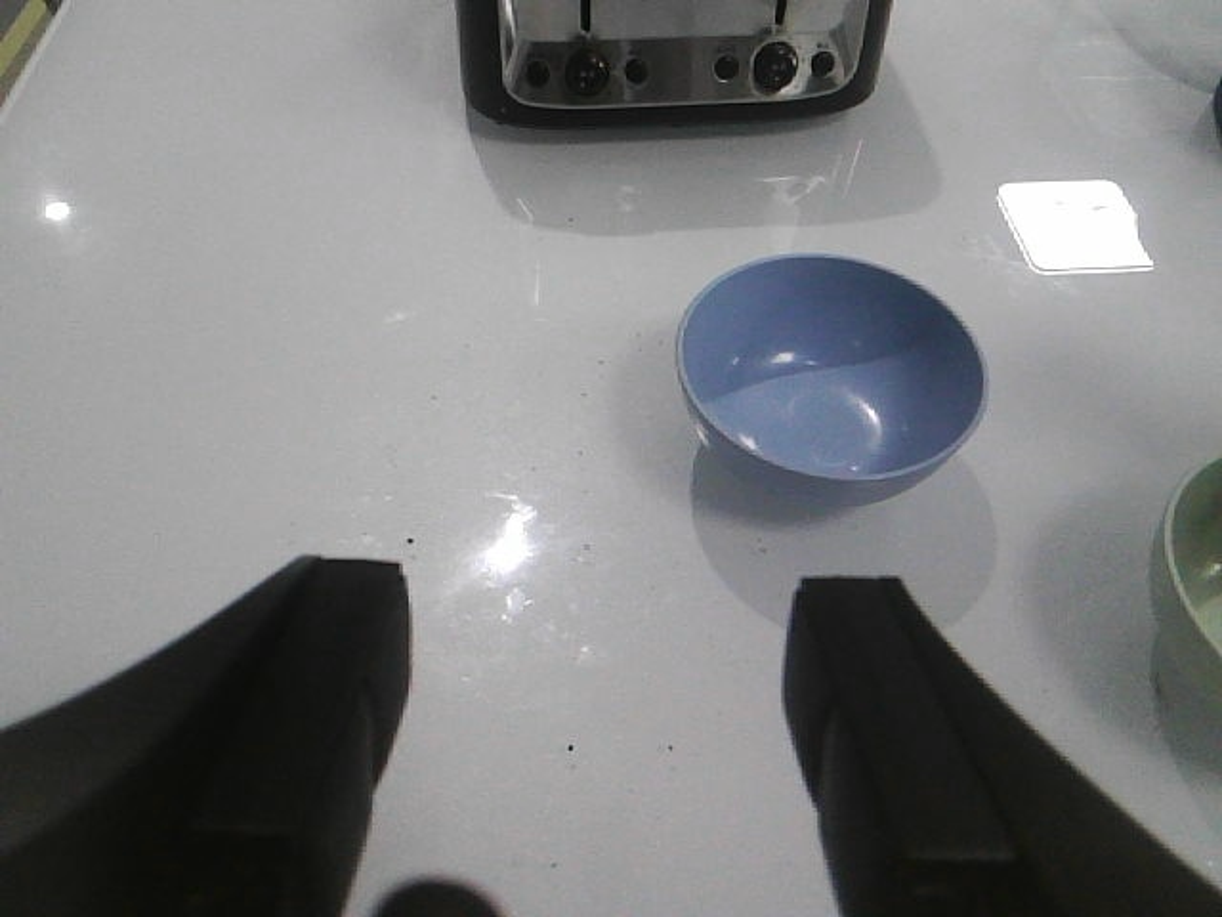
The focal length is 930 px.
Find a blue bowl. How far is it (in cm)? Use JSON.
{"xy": [833, 383], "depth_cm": 46.5}
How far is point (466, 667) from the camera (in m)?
0.376
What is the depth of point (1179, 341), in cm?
49.5
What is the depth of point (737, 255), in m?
0.537
